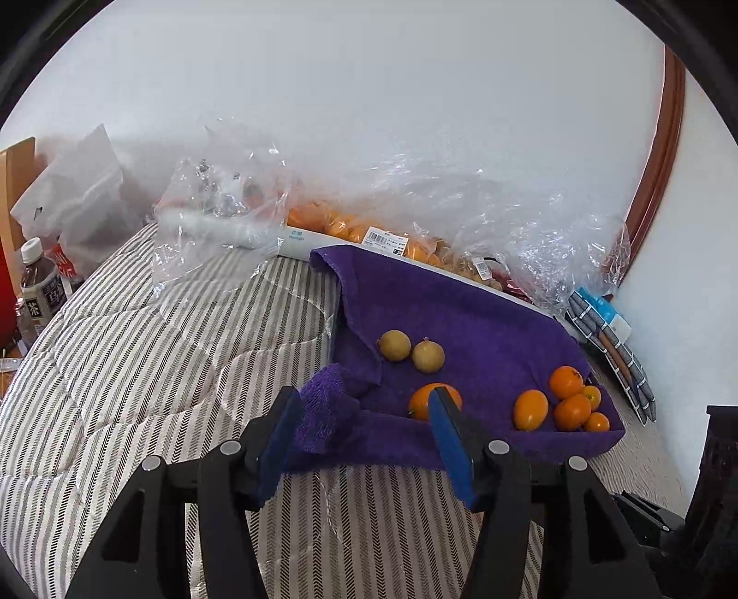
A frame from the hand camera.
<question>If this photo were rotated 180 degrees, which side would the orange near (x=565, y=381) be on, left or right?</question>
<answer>left</answer>
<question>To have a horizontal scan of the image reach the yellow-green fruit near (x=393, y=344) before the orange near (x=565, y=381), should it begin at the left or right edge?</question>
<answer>left</answer>
